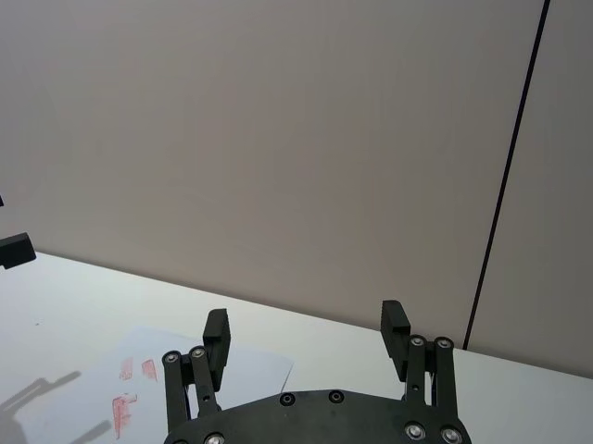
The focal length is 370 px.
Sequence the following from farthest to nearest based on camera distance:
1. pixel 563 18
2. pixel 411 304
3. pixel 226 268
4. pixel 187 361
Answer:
pixel 226 268
pixel 411 304
pixel 563 18
pixel 187 361

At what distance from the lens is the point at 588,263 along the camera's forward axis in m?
0.339

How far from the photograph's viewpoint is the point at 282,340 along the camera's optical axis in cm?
43.2

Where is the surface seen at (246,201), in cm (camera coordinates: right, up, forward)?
(-5.9, 2.5, 44.1)

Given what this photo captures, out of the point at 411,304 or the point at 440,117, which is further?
the point at 411,304

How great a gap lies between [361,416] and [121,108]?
461 millimetres

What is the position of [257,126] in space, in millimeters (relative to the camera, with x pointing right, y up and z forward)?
(-41, 105, 398)

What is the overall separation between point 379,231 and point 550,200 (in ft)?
0.525

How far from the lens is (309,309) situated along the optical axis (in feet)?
1.559

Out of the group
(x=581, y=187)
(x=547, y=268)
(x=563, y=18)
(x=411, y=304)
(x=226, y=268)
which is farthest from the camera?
(x=226, y=268)

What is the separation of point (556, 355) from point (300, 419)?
40.9 centimetres

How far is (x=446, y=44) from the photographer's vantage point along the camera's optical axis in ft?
1.018

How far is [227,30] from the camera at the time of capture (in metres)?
0.366

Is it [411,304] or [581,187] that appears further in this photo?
[411,304]

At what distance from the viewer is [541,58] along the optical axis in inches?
11.47

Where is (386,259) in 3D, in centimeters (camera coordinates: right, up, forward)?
(10.3, -4.2, 40.9)

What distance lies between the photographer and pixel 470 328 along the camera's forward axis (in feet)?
1.338

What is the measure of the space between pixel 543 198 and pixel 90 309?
20.95 inches

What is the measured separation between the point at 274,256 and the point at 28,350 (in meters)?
0.299

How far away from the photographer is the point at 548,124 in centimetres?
30.7

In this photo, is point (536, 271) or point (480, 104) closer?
point (480, 104)

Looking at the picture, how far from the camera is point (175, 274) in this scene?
530mm

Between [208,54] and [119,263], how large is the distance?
0.350 metres
